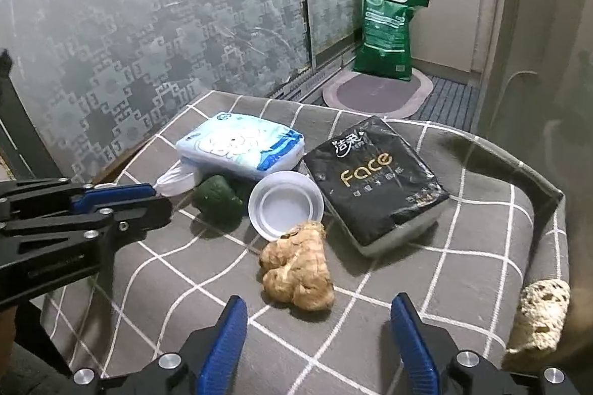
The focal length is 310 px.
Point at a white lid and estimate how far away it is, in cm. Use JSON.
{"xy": [286, 198], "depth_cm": 16.8}
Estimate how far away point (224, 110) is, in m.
0.248
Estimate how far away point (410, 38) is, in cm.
118.2
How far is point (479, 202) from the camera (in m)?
0.164
